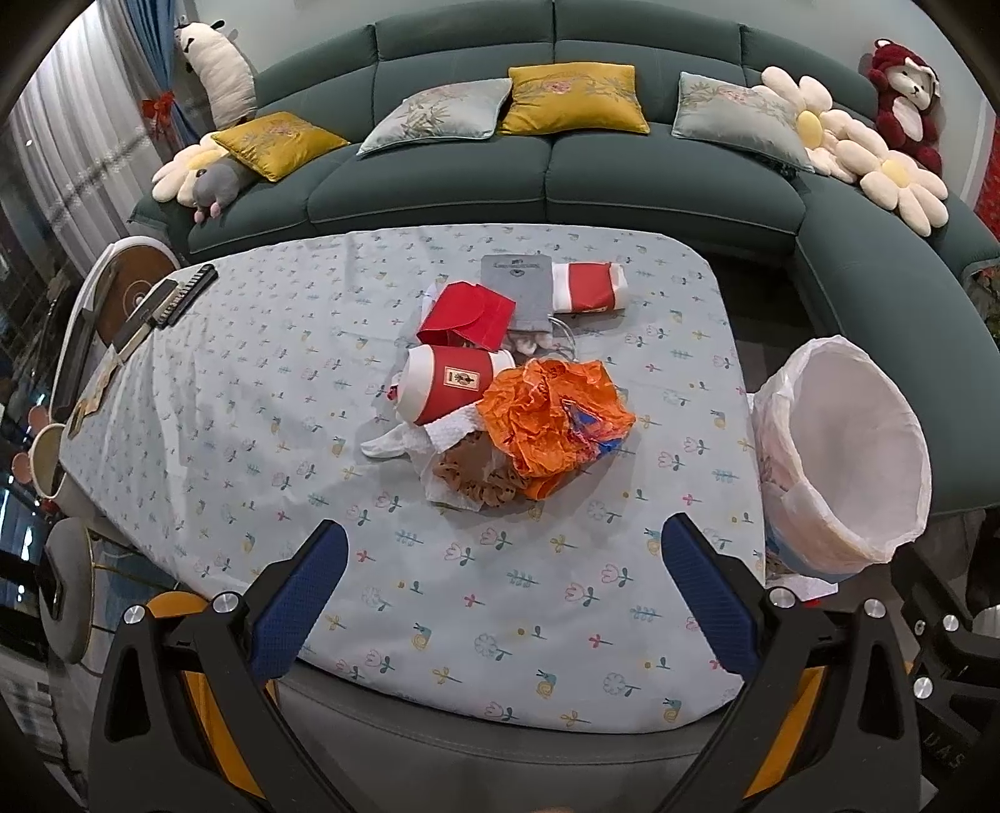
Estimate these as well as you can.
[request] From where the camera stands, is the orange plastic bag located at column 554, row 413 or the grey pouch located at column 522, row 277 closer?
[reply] The orange plastic bag
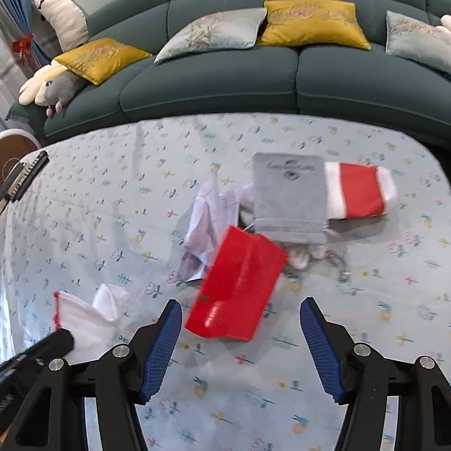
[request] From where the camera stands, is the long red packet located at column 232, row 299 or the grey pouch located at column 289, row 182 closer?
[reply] The long red packet
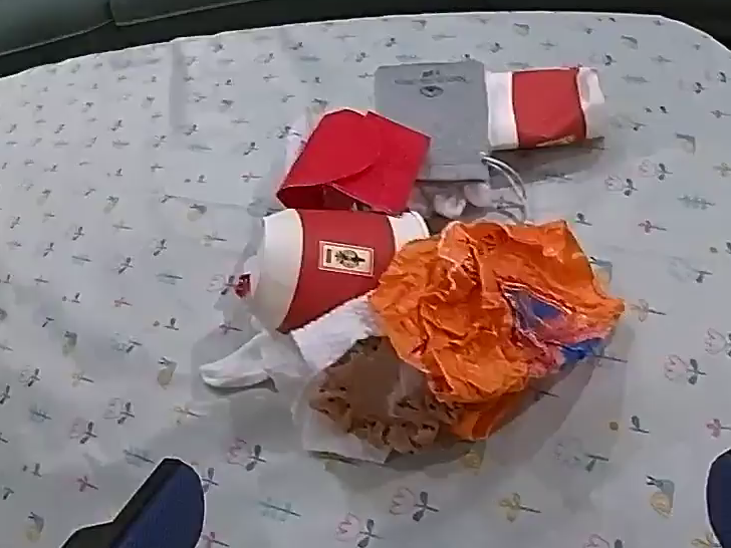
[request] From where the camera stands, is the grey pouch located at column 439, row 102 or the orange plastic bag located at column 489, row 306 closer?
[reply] The orange plastic bag
